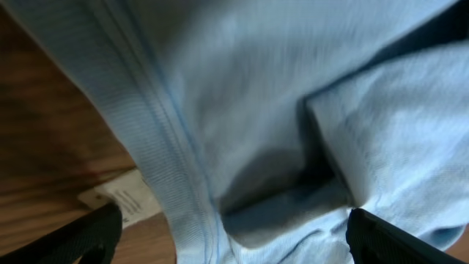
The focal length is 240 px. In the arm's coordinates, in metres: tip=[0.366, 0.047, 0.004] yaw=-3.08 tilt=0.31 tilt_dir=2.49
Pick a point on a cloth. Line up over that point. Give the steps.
Cloth: at (242, 110)
Where the gripper would land: (227, 195)
Error right in the image ≈ 0.006 m
Error up in the image ≈ 0.043 m
Image right, in the arm's axes = (cos(yaw), sin(yaw)) = (cos(-3.08), sin(-3.08)) = (-0.998, -0.062)
Image up, in the arm's axes = (-sin(yaw), cos(yaw)) = (0.062, -0.998)
Move = error right × image right + error up × image up = 0.006 × (-0.998, -0.062) + 0.043 × (0.062, -0.998) = (-0.003, -0.043) m
Target = tip + move = (0.366, 0.047) + (-0.003, -0.043) = (0.363, 0.004) m
Length of the move = √((-0.003)² + (-0.043)²) = 0.043 m
Lined up before the move (within 0.02 m)? 0.043 ≥ 0.02, so no
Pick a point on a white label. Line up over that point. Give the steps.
White label: at (120, 197)
Where the gripper would land: (227, 195)
Error right in the image ≈ -0.042 m
Error up in the image ≈ 0.009 m
Image right, in the arm's axes = (cos(yaw), sin(yaw)) = (cos(-3.08), sin(-3.08)) = (-0.998, -0.062)
Image up, in the arm's axes = (-sin(yaw), cos(yaw)) = (0.062, -0.998)
Move = error right × image right + error up × image up = -0.042 × (-0.998, -0.062) + 0.009 × (0.062, -0.998) = (0.042, -0.006) m
Target = tip + move = (0.366, 0.047) + (0.042, -0.006) = (0.408, 0.041) m
Length of the move = √(0.042² + (-0.006)²) = 0.042 m
Lined up before the move (within 0.02 m)? 0.042 ≥ 0.02, so no
